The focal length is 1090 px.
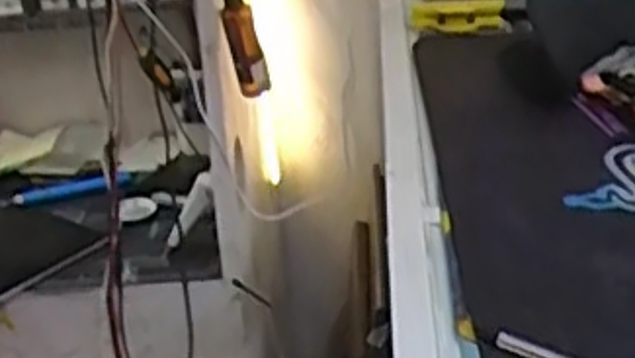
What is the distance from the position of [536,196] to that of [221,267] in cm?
59.0

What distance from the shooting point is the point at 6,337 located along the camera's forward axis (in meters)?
1.390

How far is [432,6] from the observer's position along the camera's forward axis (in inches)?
45.66

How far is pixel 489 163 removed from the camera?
850 millimetres

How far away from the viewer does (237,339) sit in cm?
134.4

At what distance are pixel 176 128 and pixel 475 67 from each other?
2.366 feet

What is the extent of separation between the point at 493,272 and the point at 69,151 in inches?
41.83

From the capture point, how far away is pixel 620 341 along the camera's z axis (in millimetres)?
609

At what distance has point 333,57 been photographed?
5.866ft

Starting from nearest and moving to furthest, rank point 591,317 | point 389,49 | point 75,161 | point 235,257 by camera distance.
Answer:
point 591,317, point 389,49, point 235,257, point 75,161

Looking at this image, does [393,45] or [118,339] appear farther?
[118,339]

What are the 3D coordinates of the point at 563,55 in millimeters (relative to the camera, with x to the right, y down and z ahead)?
(215, -108, 955)

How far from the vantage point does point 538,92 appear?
944mm

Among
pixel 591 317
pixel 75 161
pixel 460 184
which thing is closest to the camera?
pixel 591 317

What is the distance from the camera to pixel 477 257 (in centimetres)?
70.9

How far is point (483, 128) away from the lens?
0.911 m

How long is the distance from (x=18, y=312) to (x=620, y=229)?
87.4 cm

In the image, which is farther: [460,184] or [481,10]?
[481,10]

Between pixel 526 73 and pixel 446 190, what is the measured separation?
0.205 meters

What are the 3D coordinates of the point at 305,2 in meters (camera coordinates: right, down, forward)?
(-0.019, -0.281, 1.740)

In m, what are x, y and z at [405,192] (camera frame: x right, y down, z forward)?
(0.065, 0.010, 0.800)

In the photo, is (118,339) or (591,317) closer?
(591,317)

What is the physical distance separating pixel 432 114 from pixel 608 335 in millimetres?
375
